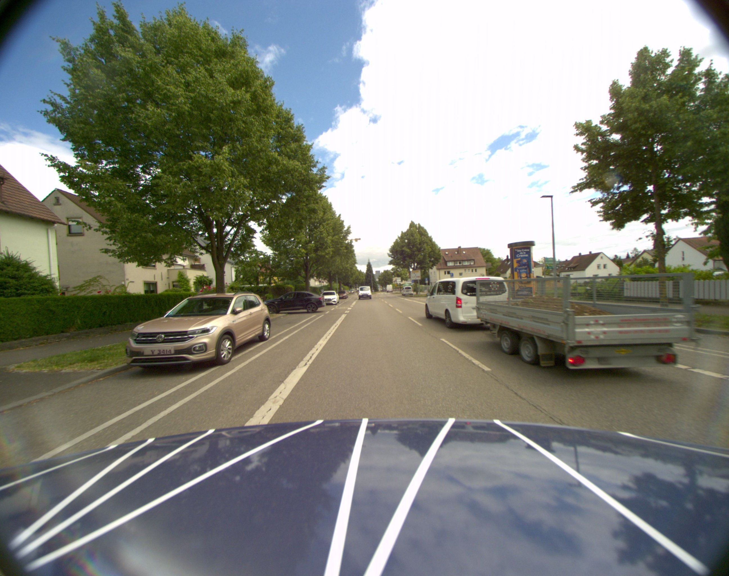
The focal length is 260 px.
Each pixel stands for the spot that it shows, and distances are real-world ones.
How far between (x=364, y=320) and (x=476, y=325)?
23.2ft

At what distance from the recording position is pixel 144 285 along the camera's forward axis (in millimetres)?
25517

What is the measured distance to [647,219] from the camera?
10.3m

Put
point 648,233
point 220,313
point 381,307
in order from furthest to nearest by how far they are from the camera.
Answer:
point 381,307
point 648,233
point 220,313

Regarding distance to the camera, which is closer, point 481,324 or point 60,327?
point 481,324

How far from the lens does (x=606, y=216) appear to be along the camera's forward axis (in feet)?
34.7

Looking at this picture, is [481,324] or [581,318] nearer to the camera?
[581,318]

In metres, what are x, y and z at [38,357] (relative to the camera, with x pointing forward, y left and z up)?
(6.77, 8.66, -1.77)

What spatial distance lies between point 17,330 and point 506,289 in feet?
43.4

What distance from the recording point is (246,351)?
24.2ft

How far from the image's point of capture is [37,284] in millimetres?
12276

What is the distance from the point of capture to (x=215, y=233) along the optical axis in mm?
11206

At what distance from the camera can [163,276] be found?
92.0 ft

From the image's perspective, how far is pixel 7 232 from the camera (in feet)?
48.4

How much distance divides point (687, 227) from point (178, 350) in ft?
76.8

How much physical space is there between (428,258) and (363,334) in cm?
3414

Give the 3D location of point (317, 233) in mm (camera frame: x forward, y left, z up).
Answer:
(24457, 4585, 5434)

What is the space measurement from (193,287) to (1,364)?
25421 mm

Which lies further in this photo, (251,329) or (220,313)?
(220,313)

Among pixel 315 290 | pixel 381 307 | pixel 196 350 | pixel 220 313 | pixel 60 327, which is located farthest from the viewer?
pixel 315 290

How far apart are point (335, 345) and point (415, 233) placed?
3683 centimetres

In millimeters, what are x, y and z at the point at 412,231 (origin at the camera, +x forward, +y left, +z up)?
(42422, -7672, 9820)

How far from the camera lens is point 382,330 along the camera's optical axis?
10.2m
